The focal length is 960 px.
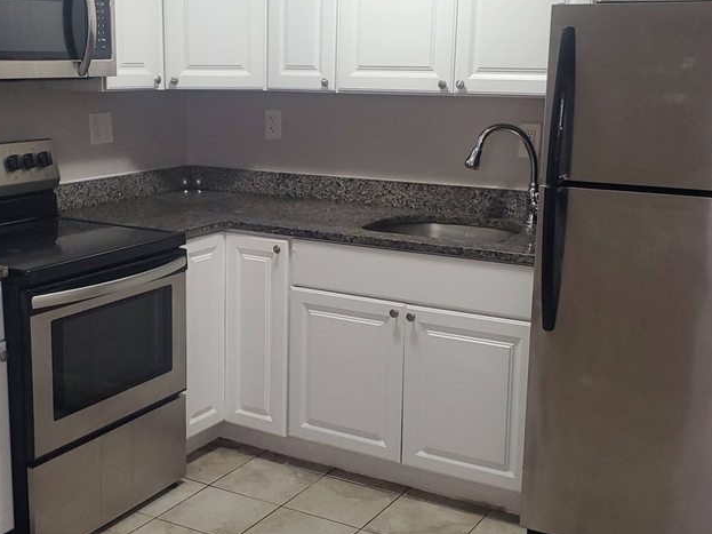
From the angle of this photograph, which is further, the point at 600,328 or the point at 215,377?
the point at 215,377

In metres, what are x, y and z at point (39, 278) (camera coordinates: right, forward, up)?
(-0.84, 2.51, -0.03)

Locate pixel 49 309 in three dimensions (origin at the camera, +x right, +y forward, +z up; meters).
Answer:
(-0.83, 2.56, -0.11)

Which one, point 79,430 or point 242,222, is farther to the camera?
point 242,222

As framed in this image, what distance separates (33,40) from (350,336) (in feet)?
4.54

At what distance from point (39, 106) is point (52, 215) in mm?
387

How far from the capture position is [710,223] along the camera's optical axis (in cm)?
255

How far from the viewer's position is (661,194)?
2586mm

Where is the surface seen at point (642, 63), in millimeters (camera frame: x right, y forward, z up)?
(734, 2545, 524)

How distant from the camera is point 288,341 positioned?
337 cm

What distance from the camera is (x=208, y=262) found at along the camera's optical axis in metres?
3.31

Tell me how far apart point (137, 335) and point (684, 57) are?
5.64 ft

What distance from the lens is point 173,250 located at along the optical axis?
9.86 feet

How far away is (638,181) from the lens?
2.61 metres

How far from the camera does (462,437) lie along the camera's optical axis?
10.2ft

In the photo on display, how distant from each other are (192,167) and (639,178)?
2.09 meters

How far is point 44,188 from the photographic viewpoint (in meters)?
3.25

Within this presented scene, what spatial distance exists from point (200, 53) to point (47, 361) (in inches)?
54.3

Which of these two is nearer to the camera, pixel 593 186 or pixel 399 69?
pixel 593 186

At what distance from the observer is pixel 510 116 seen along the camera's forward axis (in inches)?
136

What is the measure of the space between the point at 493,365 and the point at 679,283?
65 cm
